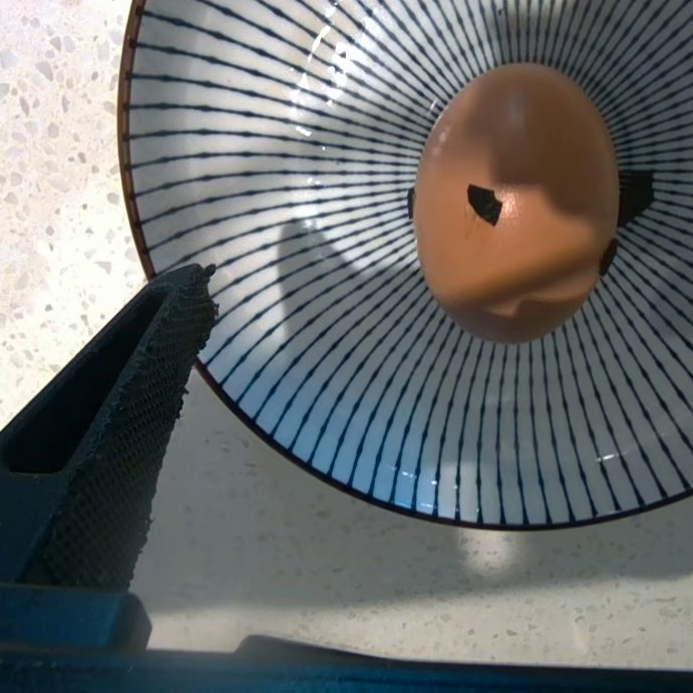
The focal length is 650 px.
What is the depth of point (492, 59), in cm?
15.1
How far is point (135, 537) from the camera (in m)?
0.09
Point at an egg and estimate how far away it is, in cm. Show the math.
Position in the image: (516, 175)
Edge pixels: (485, 338), (547, 67)
Span in the image = sqrt((547 - 485)^2 + (338 - 67)^2) = 278 px
Actual span: about 5.6 cm
Depth = focal length * actual span / span in the image = 650 * 5.6 / 278 = 13.1 cm
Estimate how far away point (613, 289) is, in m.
0.17
